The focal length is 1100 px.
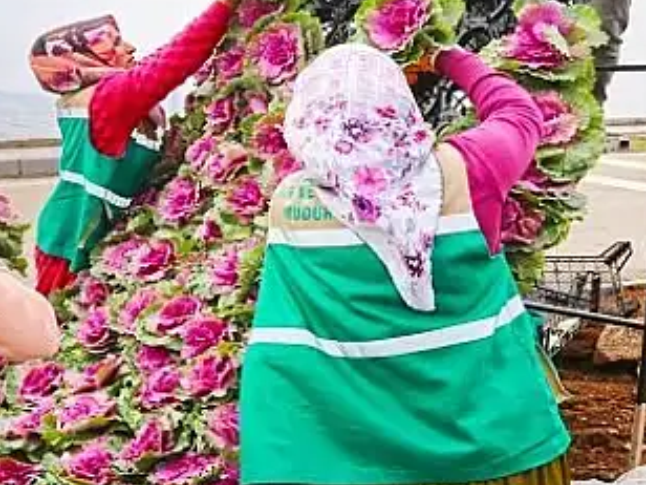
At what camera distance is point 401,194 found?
1659mm

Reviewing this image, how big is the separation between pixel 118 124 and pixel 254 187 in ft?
1.36

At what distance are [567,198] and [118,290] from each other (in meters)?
1.12

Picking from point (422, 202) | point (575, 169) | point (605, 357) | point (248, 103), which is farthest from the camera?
point (605, 357)

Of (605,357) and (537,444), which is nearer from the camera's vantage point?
(537,444)

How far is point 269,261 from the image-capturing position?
1.84m

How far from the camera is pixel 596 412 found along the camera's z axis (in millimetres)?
3922

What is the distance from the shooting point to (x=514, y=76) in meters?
2.33

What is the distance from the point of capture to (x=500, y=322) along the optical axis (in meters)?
1.88

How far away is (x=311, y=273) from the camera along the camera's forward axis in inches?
69.0

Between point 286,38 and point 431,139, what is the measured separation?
3.28 ft

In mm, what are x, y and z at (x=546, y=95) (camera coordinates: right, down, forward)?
(448, -297, 2324)

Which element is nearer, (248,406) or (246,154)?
(248,406)

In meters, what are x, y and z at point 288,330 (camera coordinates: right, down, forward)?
(-0.06, 0.14, 1.79)

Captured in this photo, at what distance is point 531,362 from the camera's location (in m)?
1.93

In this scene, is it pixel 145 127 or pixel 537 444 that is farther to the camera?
pixel 145 127

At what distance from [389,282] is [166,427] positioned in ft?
2.45

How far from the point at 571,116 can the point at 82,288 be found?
1291 mm

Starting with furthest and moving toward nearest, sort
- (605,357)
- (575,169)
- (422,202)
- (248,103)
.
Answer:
(605,357) → (248,103) → (575,169) → (422,202)

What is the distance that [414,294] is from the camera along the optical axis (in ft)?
5.59

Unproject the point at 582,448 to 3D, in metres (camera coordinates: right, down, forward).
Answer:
(0.79, 0.64, 3.52)

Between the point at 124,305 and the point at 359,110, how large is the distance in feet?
3.82

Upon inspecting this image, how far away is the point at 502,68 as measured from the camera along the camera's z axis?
91.6 inches
